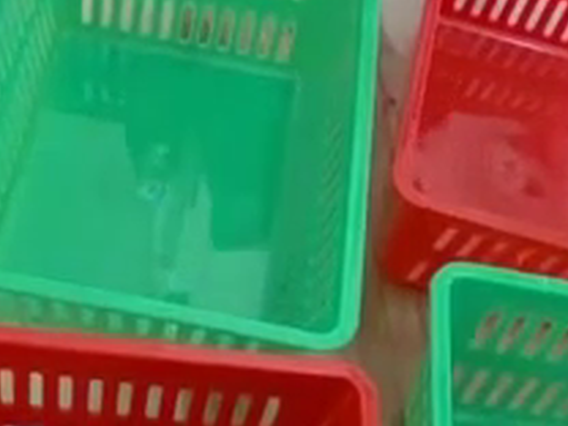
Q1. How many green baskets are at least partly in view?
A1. There are two green baskets in view.

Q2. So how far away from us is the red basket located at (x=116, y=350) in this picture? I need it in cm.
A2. 19 cm

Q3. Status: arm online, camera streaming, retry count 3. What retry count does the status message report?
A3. 3

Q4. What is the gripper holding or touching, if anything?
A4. Nothing visible; no gripper in view

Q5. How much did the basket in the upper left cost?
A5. Can't tell from the photo

